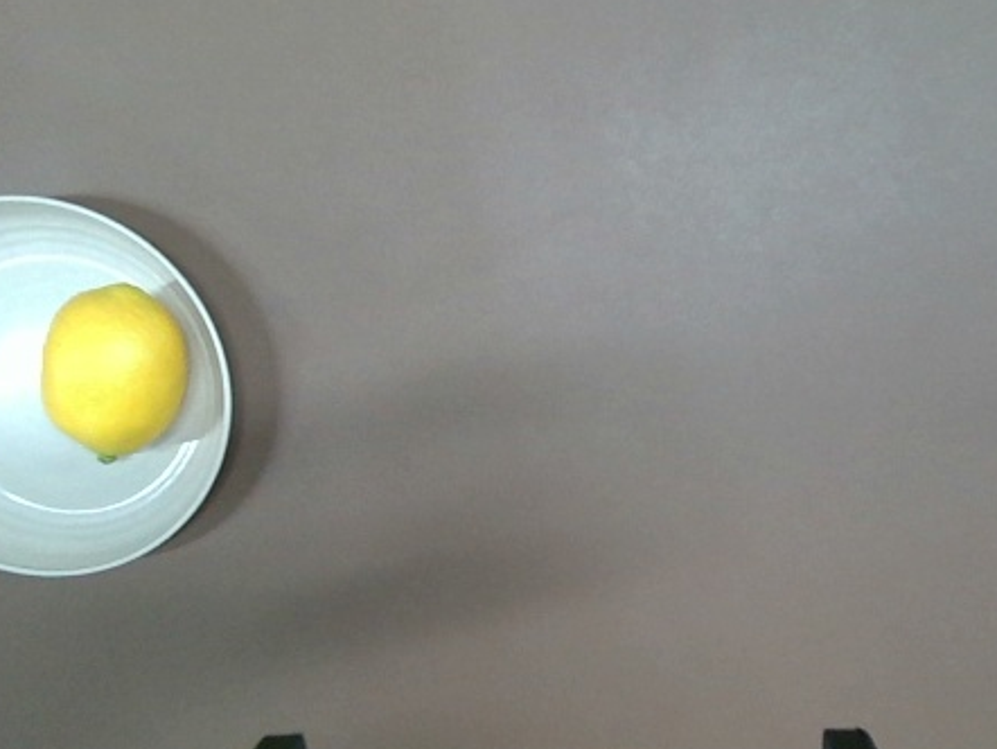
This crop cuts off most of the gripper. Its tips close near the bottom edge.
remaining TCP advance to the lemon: 25.9 cm.
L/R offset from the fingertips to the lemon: 22.9 cm to the left.
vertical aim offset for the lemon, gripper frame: 6.2 cm up.
